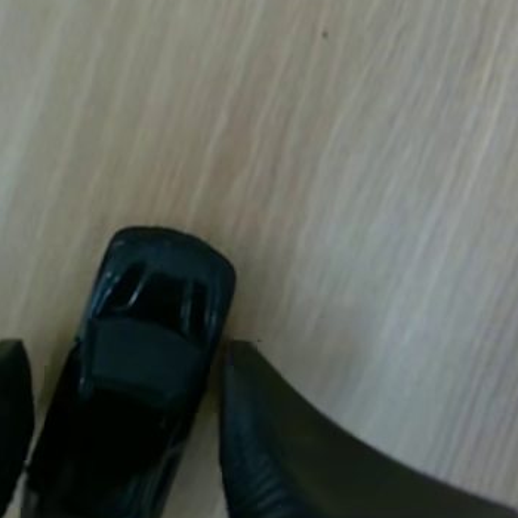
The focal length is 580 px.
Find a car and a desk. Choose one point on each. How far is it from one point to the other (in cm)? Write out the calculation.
Car: pixel (145, 324), depth: about 11.0 cm
Desk: pixel (394, 67), depth: about 12.7 cm
Offset across the image: about 7.6 cm
Depth offset = 12.7 - 11.0 = 1.7 cm
Distance = sqrt(offset across the image^2 + depth offset^2) = sqrt(7.6^2 + 1.7^2) = 7.8 cm
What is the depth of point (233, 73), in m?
0.126
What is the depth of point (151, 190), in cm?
12.6
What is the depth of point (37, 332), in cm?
12.6
